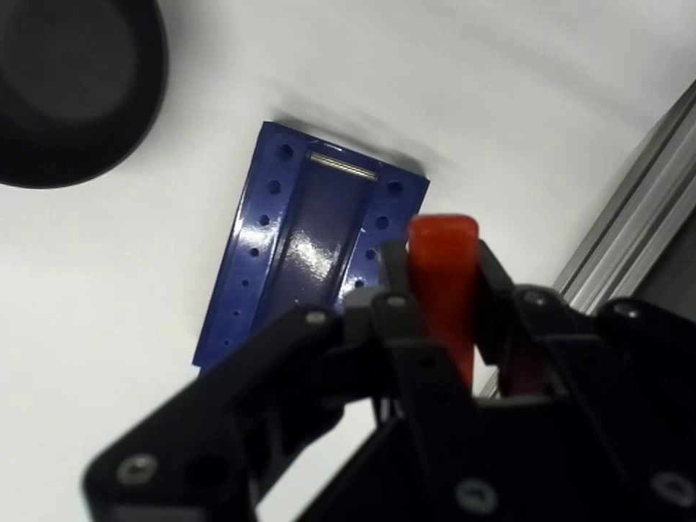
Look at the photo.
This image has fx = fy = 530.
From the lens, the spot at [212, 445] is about 83 mm away.
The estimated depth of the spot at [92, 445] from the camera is 486 mm.
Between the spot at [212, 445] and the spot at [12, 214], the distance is 460 mm.
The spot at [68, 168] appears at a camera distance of 391 mm.
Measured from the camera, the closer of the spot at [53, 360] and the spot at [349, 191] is the spot at [349, 191].
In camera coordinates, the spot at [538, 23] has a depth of 402 mm.
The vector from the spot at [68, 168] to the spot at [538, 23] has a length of 365 mm.
